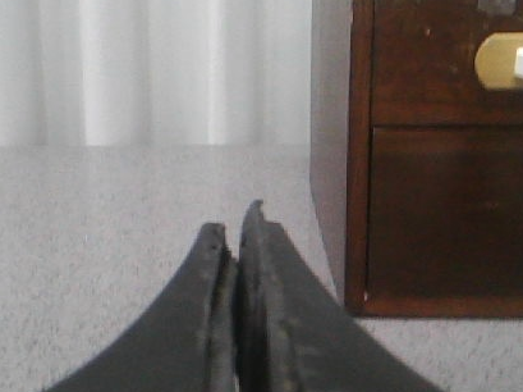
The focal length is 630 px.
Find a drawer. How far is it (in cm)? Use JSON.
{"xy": [522, 219], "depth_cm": 36.1}
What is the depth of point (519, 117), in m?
0.35
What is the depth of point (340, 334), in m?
0.07
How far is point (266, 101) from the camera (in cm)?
80.9
